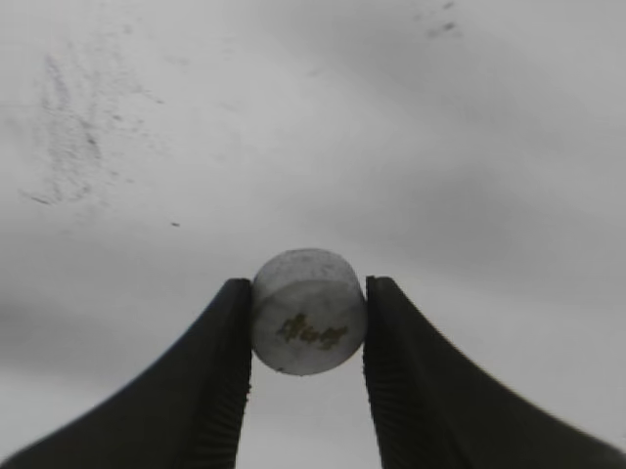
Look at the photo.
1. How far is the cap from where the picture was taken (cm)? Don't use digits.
eleven centimetres
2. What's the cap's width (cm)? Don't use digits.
three centimetres
